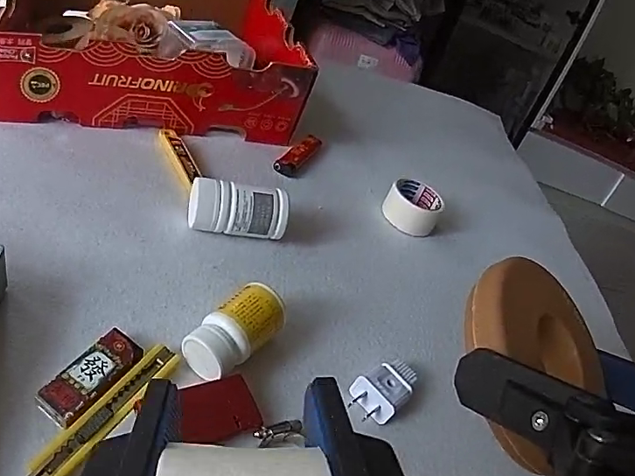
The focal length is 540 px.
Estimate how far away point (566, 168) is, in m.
1.74
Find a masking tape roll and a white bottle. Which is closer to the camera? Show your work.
Masking tape roll: pixel (415, 205), depth ≈ 50.2 cm
White bottle: pixel (240, 208), depth ≈ 38.5 cm
Compare the depths: 38.5 < 50.2
Answer: white bottle
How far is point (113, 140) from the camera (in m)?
0.46
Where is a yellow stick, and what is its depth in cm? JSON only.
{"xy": [179, 157], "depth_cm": 44.9}
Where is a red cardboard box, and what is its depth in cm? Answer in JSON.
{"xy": [148, 75], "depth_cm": 43.7}
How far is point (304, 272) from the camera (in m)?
0.40
